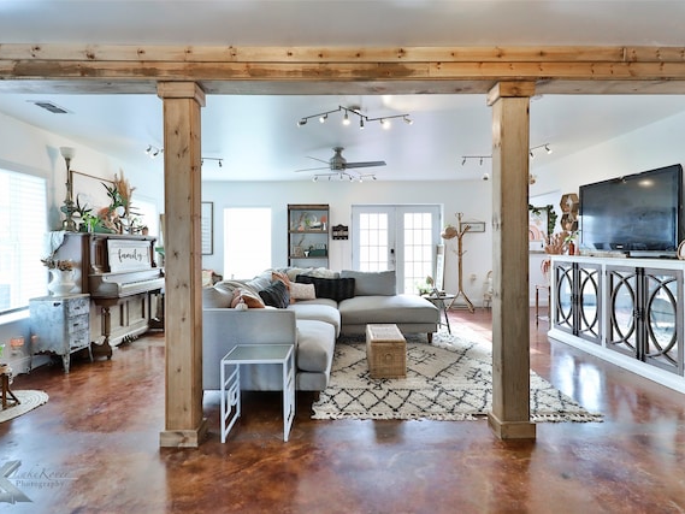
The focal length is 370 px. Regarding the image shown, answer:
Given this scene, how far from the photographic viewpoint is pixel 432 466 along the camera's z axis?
6.77ft

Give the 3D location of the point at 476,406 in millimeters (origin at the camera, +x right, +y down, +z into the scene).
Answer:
(1013, 1129, 2759)

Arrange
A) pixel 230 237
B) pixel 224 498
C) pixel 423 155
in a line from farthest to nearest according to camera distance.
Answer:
pixel 230 237 > pixel 423 155 > pixel 224 498

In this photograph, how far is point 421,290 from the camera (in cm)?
532

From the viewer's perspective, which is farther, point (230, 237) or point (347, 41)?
point (230, 237)

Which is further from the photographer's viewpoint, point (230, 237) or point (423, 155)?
point (230, 237)

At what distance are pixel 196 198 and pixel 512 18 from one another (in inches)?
84.5

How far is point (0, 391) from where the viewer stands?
10.6ft

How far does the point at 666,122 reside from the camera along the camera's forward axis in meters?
3.57

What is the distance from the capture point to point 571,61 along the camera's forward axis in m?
2.25

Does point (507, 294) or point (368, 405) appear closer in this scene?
point (507, 294)

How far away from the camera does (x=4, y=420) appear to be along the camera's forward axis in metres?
2.72

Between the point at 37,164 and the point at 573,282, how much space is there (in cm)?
618

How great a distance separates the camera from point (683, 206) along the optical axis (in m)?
3.44

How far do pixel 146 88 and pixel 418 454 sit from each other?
2.86 m

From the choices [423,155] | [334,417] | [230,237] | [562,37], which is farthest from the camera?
[230,237]

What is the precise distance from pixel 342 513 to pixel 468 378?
1955 mm

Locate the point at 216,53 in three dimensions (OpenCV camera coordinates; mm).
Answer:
(-777, -1257, 2322)

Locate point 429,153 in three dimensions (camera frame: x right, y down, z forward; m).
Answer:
(1.21, -1.43, 5.08)

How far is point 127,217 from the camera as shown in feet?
17.3

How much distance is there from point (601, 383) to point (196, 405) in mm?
3327

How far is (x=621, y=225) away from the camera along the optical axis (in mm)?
3846

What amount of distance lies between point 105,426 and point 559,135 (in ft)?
16.6
